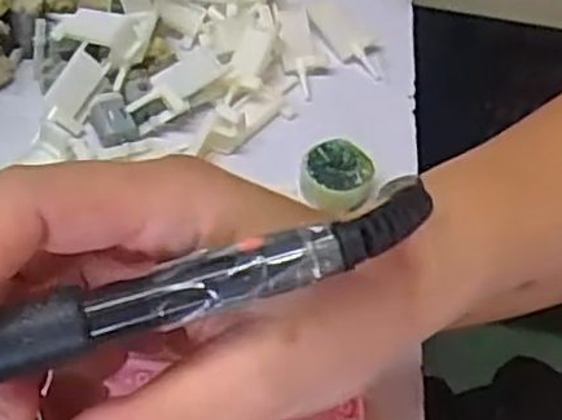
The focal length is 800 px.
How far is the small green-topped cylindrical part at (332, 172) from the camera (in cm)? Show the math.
Edge pixels: (337, 137), (337, 215)
Actual size ≈ 3.8 cm
Size in pixels = 215 − 137 = 78 px
Distance = focal length × actual size / size in pixels = 800 × 3.8 / 78 = 39.0 cm
